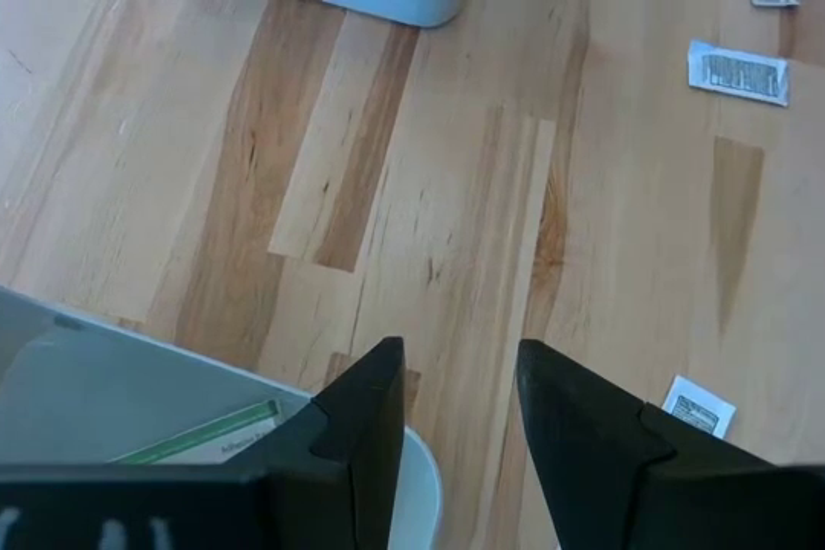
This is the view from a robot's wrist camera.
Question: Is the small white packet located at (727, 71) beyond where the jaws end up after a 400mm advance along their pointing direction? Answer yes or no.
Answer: no

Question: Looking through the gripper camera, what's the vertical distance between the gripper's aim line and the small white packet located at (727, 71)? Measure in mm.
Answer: up by 74mm

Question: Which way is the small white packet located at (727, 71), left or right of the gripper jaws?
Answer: right

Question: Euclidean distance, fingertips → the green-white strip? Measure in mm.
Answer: approx. 144mm

